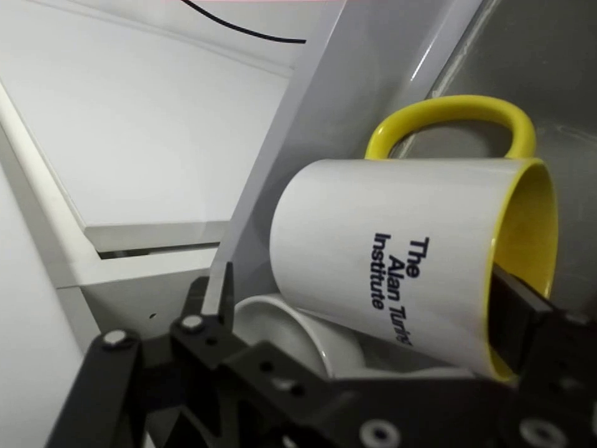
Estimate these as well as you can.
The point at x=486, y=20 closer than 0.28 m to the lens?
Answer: Yes.
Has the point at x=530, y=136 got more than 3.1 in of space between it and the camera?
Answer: Yes.
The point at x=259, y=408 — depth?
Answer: Somewhere near 82 mm.
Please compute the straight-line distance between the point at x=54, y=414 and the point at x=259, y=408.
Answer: Somewhere around 87 mm.
